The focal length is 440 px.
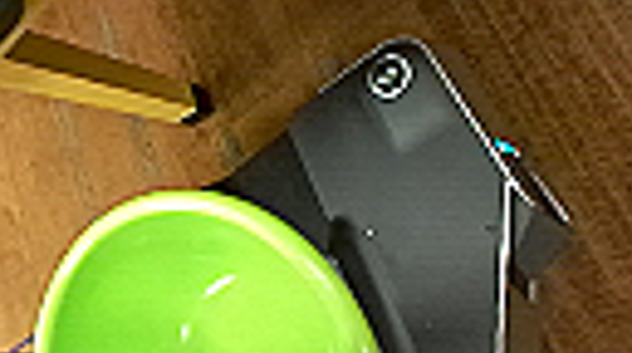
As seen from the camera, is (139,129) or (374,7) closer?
(374,7)

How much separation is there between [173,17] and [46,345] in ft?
3.900

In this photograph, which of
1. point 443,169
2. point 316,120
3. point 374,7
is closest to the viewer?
point 443,169

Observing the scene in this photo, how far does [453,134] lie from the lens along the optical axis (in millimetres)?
519

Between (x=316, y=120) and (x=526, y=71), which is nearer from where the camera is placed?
(x=316, y=120)

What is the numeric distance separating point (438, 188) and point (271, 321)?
39.2 cm

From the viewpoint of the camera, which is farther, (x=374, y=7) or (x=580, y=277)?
(x=374, y=7)

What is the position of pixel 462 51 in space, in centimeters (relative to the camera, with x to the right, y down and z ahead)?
(25.6, -21.9, 80.4)

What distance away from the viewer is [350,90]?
0.601 m

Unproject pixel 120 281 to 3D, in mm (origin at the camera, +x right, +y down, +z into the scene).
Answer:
(-71, 38, 154)

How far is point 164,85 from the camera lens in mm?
959

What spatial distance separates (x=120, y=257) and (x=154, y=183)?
112.5 cm

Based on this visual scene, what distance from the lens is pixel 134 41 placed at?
1270 millimetres

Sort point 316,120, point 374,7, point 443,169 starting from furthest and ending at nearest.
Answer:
point 374,7 > point 316,120 > point 443,169

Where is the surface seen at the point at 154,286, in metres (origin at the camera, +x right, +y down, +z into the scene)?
(-0.061, 0.042, 0.161)

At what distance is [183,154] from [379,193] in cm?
73.6

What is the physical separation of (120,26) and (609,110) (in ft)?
4.073

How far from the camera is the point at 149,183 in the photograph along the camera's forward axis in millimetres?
1223

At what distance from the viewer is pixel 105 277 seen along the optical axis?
15.1 cm

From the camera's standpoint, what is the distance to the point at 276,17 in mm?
1011

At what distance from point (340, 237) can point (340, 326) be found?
1.467 ft

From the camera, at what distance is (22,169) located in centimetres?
159.7

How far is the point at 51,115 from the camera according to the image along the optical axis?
1.498 meters
